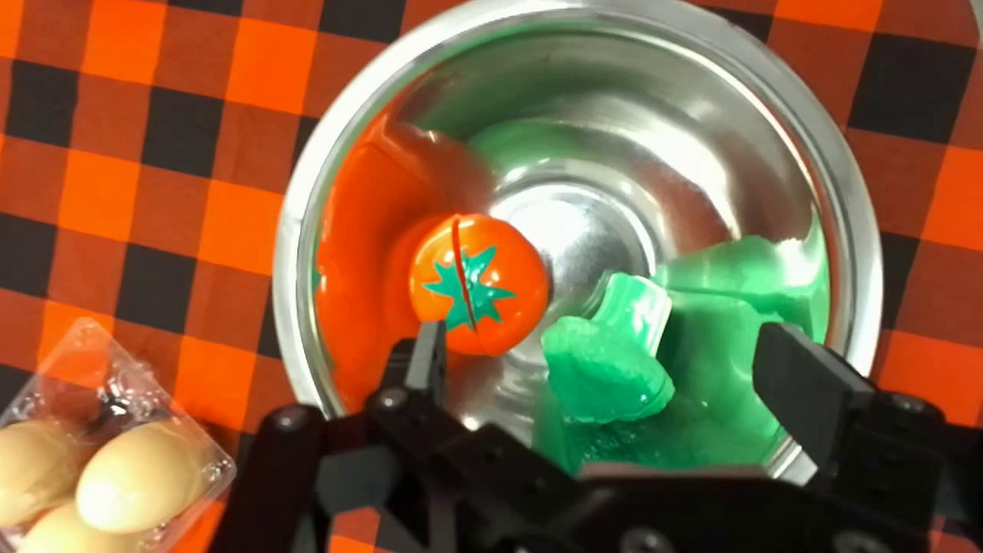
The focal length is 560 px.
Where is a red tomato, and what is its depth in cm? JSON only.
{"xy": [479, 283], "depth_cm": 22.7}
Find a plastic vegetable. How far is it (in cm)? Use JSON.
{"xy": [606, 368], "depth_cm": 20.6}
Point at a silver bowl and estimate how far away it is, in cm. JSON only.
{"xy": [861, 230], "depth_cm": 17.2}
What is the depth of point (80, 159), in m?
0.293
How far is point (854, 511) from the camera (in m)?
0.080
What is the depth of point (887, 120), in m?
0.238
